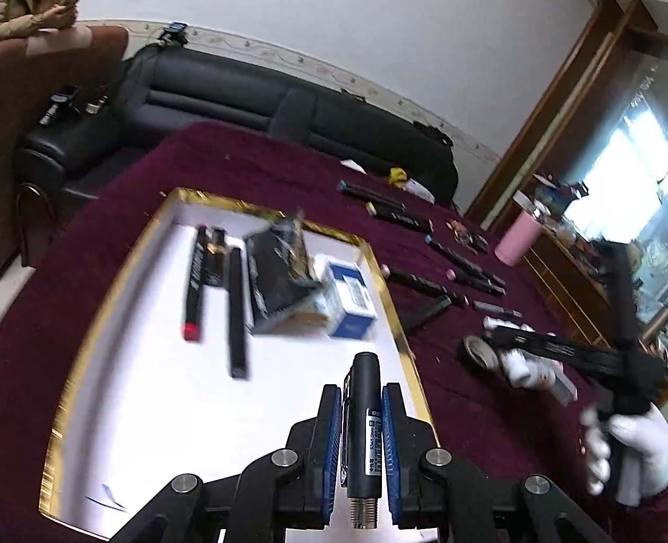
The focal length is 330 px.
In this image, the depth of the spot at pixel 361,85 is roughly 148.8 cm.
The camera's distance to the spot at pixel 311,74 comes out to 142.2 cm.
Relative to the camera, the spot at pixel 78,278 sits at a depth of 20.4 cm.
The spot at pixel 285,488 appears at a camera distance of 6.4 cm.
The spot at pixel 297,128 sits 133.6 cm from the camera.
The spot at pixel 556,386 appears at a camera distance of 36.0 cm.
